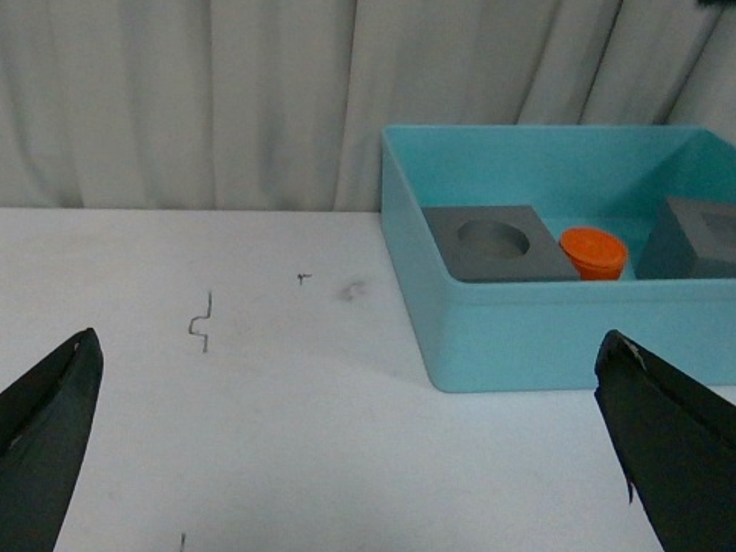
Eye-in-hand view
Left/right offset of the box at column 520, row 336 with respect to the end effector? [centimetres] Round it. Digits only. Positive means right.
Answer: 14
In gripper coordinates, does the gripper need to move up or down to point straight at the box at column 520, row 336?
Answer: down
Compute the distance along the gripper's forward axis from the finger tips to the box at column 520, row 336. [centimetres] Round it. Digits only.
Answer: 21
